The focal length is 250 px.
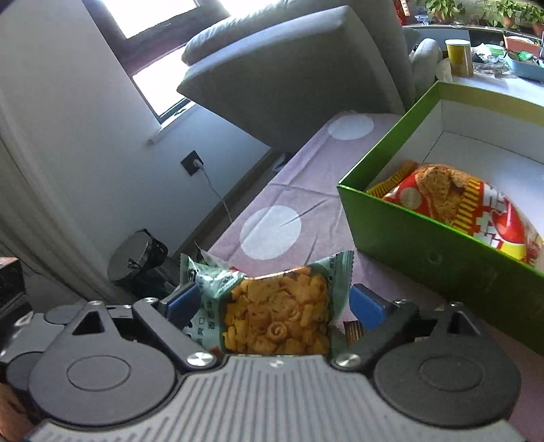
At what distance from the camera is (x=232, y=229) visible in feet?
0.942

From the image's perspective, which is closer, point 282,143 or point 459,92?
point 459,92

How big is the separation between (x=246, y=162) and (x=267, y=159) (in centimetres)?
14.8

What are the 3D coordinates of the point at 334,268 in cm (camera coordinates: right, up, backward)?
(3.0, -2.2, -12.8)

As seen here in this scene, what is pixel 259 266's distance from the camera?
0.234 m

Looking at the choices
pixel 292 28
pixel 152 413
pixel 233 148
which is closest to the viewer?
pixel 152 413

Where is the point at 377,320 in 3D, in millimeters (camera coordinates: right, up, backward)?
(40, -37, -88)

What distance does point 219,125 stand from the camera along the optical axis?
3.568ft

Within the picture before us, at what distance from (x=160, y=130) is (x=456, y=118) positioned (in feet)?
3.183

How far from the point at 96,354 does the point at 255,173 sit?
131.0 centimetres

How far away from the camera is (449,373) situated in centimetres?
4.3

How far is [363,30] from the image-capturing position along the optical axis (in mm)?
309

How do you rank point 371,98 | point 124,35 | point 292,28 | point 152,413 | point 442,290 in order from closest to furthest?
1. point 152,413
2. point 442,290
3. point 292,28
4. point 371,98
5. point 124,35

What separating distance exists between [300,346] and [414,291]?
0.304ft

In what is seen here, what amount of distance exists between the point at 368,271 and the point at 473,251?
95mm

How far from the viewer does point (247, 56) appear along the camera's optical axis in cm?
41.9

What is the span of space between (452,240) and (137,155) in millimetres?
1010

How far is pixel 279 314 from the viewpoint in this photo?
0.435ft

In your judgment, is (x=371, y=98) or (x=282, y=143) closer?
(x=371, y=98)

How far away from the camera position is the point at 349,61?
34.4 cm

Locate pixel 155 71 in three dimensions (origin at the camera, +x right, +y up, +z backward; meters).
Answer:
(-0.535, 0.692, -0.879)

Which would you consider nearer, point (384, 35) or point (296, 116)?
point (384, 35)

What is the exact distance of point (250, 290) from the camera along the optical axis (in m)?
0.130
